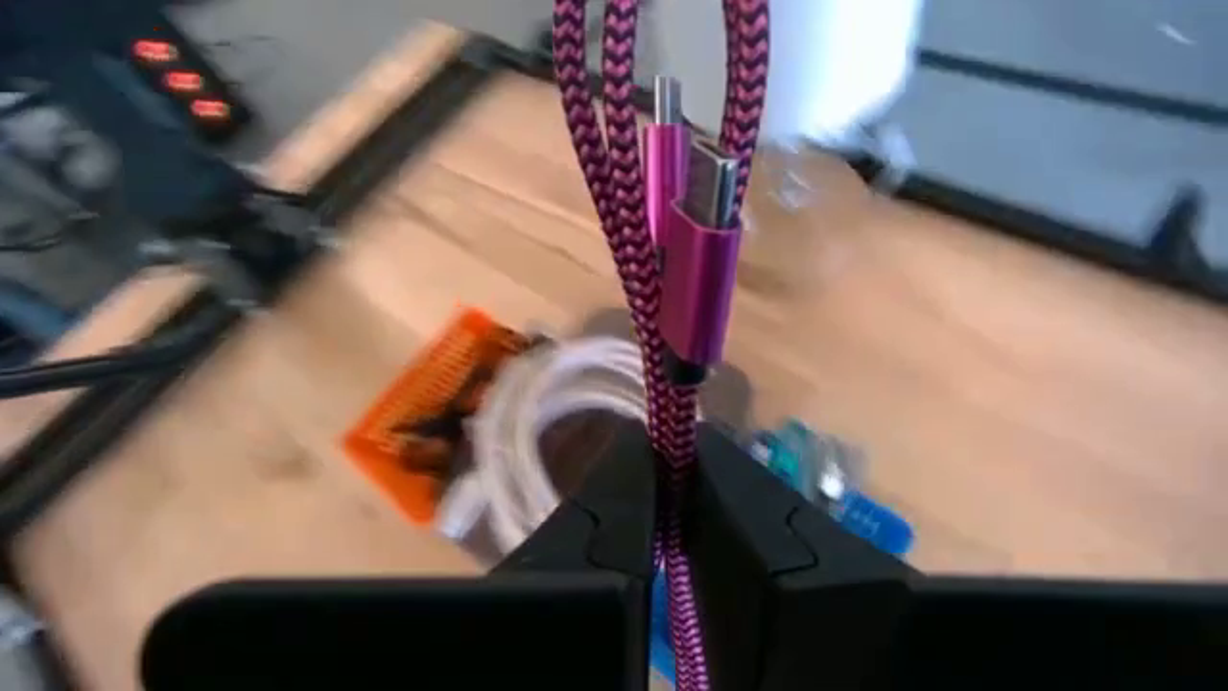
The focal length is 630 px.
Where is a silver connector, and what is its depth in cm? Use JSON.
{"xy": [710, 198], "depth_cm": 8.1}
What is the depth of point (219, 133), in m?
2.360
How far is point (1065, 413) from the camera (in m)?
0.428
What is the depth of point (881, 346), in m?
0.483
